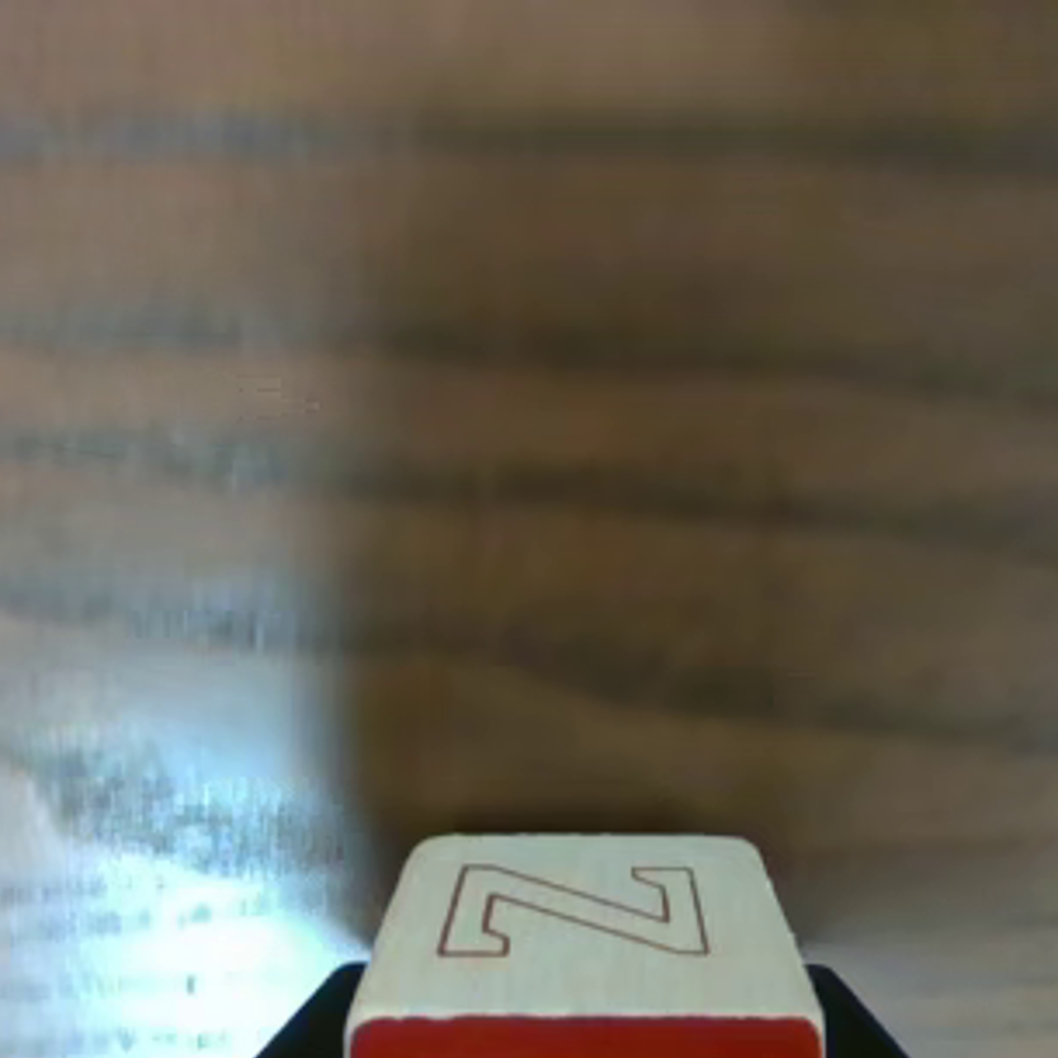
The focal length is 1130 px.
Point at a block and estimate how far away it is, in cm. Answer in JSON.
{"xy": [584, 1045], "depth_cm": 6.9}
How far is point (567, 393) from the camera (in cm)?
9.3
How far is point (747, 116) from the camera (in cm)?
8.8
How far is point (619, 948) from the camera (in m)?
0.08
